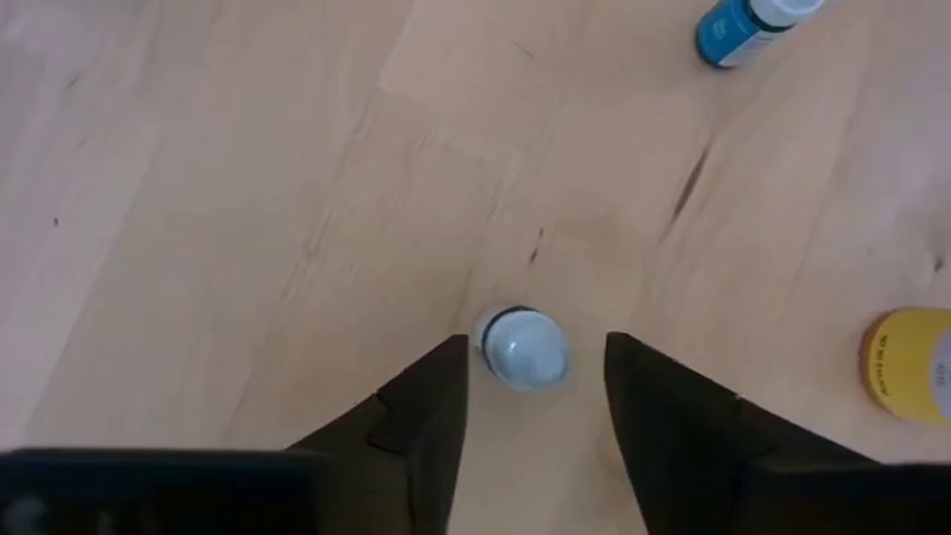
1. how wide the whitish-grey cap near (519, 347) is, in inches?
0.9 in.
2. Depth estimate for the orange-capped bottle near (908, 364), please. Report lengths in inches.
5.4 in.
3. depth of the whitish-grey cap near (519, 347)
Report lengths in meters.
0.118 m.
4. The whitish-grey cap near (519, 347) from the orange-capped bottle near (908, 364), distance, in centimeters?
11.6 cm.
